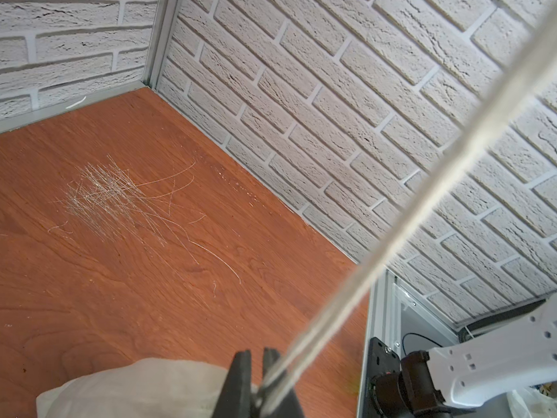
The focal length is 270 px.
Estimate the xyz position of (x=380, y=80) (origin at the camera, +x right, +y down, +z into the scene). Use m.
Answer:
(0.185, -0.222, 0.513)

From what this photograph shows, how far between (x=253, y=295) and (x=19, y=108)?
0.490 metres

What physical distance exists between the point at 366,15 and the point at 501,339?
0.486m

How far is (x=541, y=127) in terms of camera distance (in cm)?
47.9

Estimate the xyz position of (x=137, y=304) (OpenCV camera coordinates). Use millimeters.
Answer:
(-194, 123, 358)

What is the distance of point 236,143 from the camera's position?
0.682m

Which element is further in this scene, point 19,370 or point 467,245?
point 467,245

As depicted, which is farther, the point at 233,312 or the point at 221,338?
the point at 233,312

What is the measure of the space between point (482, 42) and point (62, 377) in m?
0.711

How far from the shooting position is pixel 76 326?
30.8 cm

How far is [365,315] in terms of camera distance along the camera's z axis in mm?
593

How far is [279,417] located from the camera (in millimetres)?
67

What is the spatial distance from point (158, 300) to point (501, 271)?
2.323 ft

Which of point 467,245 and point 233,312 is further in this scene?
point 467,245

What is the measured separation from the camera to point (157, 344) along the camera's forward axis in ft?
1.136

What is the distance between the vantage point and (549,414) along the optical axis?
65.6 centimetres

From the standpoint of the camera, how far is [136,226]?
41.4 cm

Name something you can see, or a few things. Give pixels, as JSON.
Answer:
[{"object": "cord", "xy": [421, 209]}]
